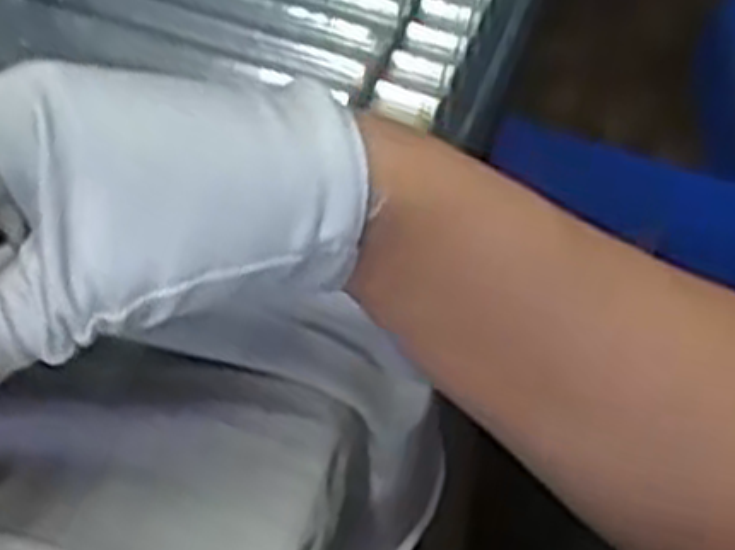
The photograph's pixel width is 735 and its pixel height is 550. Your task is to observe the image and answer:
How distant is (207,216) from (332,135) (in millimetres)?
37

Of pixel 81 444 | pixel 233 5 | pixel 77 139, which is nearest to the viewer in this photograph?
pixel 77 139

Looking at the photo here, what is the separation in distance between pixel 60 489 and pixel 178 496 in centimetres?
3.1

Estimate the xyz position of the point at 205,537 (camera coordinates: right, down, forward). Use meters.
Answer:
(-0.042, 0.068, 0.348)

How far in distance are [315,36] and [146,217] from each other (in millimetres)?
142

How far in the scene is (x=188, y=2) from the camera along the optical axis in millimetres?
417

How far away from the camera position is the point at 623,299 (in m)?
0.338

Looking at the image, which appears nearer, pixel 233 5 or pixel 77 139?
pixel 77 139

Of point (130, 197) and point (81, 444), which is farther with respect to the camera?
point (81, 444)

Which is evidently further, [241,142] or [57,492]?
[57,492]

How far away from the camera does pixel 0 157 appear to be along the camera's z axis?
0.918 ft

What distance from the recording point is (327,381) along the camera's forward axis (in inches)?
15.60

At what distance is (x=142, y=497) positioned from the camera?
359mm

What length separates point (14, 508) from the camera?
345 millimetres

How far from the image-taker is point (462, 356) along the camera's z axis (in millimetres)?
342

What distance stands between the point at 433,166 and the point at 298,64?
0.104 metres

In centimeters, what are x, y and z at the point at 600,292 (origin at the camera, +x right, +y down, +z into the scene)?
(5.6, 0.4, 33.6)

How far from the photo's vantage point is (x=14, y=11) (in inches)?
15.90

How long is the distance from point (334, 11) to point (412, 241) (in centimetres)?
13.7

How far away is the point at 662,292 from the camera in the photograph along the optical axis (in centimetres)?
35.1

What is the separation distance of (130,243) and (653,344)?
0.131 meters

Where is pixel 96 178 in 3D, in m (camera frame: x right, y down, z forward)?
(-0.058, -0.021, 0.287)

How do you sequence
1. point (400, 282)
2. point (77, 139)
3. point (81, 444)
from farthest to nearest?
1. point (81, 444)
2. point (400, 282)
3. point (77, 139)
